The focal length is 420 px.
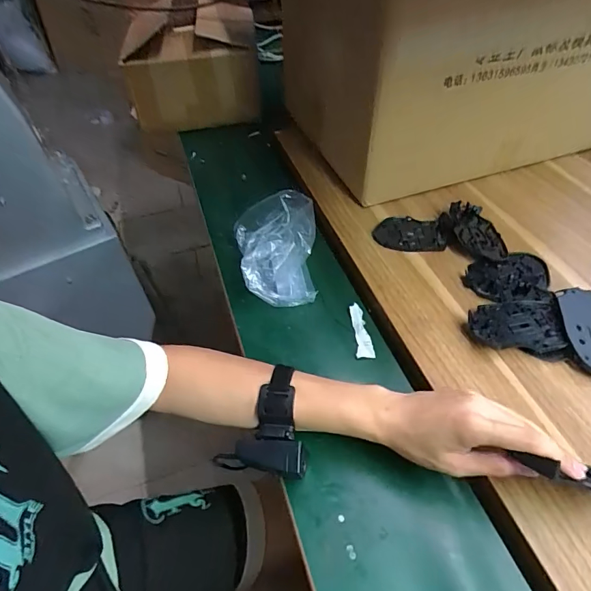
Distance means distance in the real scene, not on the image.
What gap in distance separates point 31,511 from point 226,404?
18.1cm

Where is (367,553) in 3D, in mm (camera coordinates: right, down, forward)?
(65, 234, 376)

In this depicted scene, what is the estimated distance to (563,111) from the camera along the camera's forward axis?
2.183ft

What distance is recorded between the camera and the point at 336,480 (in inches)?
16.45

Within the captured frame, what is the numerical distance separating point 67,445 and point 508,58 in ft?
2.263

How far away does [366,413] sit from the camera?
395 mm

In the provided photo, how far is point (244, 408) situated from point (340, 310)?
194 mm

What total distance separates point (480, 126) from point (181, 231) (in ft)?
4.377

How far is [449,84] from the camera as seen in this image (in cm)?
54.3

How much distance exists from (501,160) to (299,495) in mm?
646

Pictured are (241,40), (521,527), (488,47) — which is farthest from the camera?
(241,40)

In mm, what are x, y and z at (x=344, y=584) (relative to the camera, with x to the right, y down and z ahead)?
(43, 253, 363)

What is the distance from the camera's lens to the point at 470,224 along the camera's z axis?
0.610 meters

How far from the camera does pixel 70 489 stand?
37.6cm

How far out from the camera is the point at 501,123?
25.83 inches

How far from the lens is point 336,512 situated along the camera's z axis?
1.303ft

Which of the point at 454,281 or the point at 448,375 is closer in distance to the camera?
the point at 448,375

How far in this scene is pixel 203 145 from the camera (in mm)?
842

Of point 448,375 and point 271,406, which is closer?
point 271,406

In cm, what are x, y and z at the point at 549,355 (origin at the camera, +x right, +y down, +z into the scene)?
(28.2, 6.6, 46.1)

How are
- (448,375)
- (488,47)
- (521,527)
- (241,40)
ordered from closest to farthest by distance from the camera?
(521,527) → (448,375) → (488,47) → (241,40)

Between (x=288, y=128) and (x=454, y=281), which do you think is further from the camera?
(x=288, y=128)

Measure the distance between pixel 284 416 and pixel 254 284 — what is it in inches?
7.48
